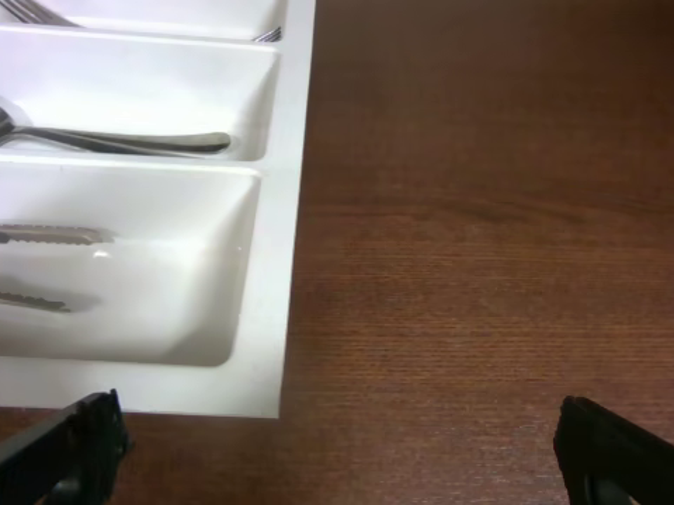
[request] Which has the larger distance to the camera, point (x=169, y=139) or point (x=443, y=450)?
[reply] point (x=169, y=139)
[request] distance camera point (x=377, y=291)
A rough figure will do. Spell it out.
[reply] twenty-three centimetres
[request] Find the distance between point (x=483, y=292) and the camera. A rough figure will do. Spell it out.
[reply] twenty-four centimetres
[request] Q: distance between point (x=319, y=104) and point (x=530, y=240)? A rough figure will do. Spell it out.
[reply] seventeen centimetres
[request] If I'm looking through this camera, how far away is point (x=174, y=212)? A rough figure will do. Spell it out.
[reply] twenty-two centimetres
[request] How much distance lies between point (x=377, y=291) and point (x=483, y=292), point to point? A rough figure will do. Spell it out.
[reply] six centimetres
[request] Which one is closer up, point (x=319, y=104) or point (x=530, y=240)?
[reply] point (x=530, y=240)
